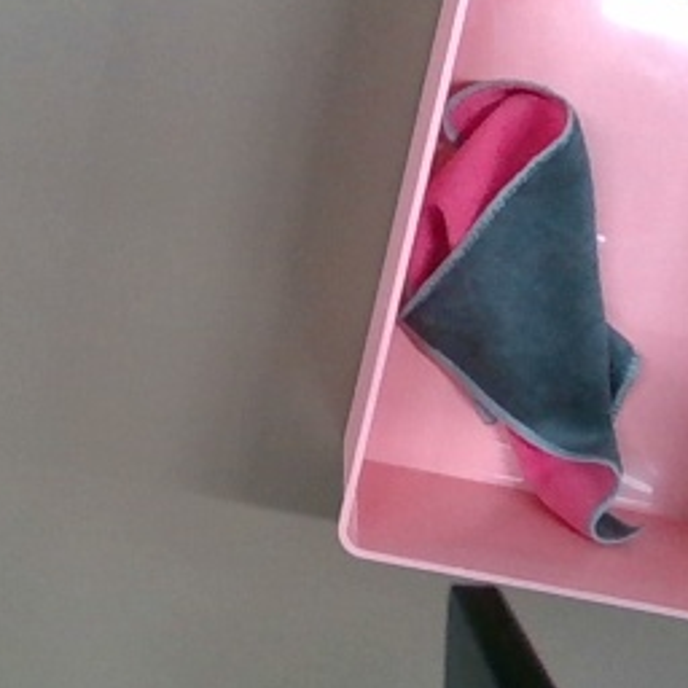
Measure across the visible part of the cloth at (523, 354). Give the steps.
Physical size ≈ 24.5 cm
Opposite edges: (458, 90), (565, 521)
Size in pixels = √((565 - 458)² + (521 - 90)²) = 444 px
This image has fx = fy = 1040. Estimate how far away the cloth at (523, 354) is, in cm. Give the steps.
Distance = focal length · physical size / size in pixels = 1040 · 24.5 / 444 = 57.4 cm
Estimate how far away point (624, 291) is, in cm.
58.6
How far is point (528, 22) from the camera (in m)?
0.56
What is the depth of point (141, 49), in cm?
56.9
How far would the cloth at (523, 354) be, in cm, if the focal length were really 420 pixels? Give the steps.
Distance = focal length · physical size / size in pixels = 420 · 24.5 / 444 = 23.2 cm
